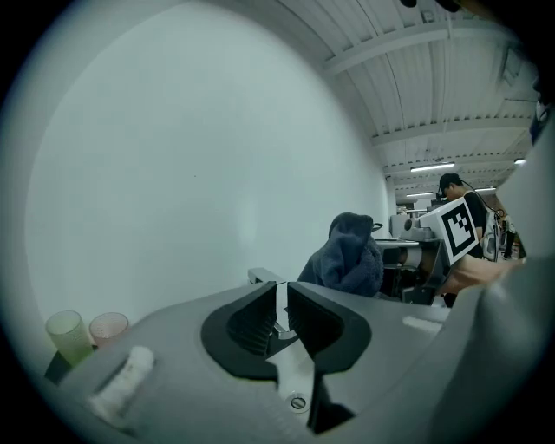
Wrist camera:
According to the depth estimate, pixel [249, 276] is 279 mm from the camera.
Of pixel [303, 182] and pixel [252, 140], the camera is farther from pixel [303, 182].
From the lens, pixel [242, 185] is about 319 mm away.
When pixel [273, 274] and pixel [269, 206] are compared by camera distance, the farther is pixel [269, 206].
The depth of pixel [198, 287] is 237 mm.
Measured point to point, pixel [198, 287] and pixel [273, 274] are 167 mm apart.
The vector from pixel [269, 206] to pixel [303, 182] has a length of 195 mm.
